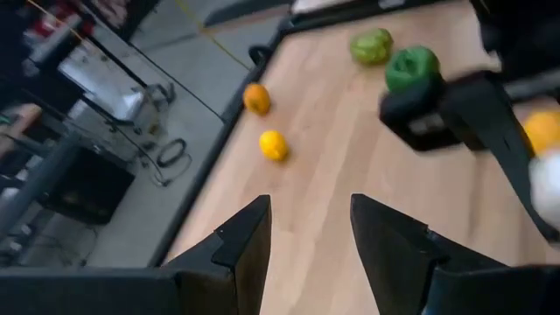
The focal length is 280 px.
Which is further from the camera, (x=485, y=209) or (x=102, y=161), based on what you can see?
(x=102, y=161)

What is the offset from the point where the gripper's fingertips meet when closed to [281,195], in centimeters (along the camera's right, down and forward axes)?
(-1.2, 4.4, 40.3)

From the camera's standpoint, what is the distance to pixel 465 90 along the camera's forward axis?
0.496ft

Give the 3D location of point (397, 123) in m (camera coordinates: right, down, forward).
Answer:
(0.077, -0.025, 0.189)

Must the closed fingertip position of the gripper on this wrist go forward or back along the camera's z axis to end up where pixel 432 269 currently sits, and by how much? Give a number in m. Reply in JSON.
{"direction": "back", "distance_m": 0.053}

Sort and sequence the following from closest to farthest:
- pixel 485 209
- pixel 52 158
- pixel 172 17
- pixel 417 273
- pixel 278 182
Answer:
pixel 417 273 < pixel 485 209 < pixel 278 182 < pixel 52 158 < pixel 172 17

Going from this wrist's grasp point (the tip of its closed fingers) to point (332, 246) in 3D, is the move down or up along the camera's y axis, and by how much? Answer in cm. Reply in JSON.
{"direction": "down", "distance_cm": 10.7}

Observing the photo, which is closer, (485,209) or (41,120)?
(485,209)

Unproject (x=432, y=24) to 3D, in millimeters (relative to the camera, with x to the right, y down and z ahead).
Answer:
(302, -274, 564)

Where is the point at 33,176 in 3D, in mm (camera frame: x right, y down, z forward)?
(-1902, 120, 2145)

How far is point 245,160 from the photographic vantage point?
61.0cm

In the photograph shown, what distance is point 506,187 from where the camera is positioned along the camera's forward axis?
34.8 cm

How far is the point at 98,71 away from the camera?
318.5 centimetres

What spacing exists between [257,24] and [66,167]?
231.8 cm

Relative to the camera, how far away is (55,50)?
8.066 ft

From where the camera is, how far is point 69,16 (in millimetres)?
2433

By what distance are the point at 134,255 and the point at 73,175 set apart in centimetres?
83.3

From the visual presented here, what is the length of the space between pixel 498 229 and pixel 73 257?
2.927 m

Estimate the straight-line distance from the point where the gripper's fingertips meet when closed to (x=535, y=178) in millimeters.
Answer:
92

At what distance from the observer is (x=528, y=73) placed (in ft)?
0.479

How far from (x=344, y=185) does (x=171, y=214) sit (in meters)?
1.836

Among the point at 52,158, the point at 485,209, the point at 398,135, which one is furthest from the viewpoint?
the point at 52,158

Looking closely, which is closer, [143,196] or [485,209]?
[485,209]

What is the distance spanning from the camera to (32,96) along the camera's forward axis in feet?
8.154

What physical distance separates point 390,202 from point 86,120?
345.3cm

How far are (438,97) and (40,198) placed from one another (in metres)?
2.707

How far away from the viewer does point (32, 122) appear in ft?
7.225
